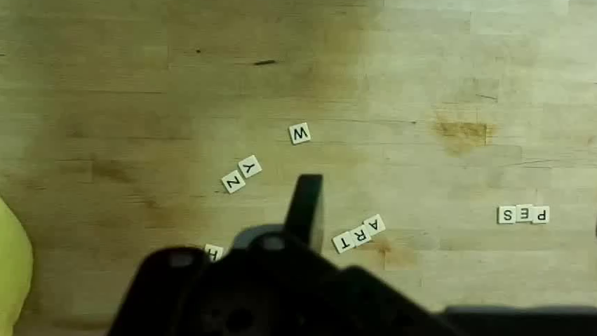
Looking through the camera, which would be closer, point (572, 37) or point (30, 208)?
point (572, 37)

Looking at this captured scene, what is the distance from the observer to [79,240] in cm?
57.2

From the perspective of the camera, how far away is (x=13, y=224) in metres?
0.55

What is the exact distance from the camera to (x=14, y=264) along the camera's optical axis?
54.0 centimetres

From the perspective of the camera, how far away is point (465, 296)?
56.1cm

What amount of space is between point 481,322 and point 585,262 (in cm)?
54.4

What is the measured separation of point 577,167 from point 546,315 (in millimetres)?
508

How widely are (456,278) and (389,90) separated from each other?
0.720 ft

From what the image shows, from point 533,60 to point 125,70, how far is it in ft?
1.38

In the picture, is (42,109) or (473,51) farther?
(42,109)

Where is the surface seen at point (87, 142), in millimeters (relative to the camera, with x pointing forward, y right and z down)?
(553, -212, -27)

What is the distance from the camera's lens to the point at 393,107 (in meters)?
0.53

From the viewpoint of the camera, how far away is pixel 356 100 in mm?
531

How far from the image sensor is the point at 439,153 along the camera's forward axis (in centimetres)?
53.5

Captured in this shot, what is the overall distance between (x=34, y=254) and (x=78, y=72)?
0.20 metres

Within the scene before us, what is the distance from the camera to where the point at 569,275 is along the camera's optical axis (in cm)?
55.1

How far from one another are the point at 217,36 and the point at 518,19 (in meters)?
0.31

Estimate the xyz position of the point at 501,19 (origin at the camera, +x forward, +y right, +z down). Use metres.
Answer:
(0.508, 0.210, -0.155)

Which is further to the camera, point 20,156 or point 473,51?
point 20,156

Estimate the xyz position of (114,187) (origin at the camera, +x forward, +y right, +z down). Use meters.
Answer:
(0.560, -0.187, 0.019)

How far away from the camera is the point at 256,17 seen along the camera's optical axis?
523mm
